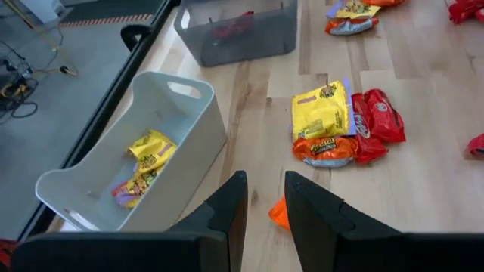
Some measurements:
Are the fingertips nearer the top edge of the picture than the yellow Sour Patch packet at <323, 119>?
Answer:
no
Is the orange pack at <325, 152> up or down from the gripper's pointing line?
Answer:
down
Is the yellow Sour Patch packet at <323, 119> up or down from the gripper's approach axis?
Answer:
down
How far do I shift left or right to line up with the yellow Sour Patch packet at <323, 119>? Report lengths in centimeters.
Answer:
right by 8.2
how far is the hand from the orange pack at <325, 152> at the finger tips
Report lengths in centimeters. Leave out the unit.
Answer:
18.4
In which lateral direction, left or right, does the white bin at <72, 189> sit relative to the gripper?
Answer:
left
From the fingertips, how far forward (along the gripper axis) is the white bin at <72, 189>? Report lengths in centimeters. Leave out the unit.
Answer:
15.9
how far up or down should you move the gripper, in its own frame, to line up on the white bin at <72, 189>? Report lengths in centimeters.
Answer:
down by 10.4
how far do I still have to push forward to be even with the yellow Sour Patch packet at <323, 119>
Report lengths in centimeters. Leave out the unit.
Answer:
18.0
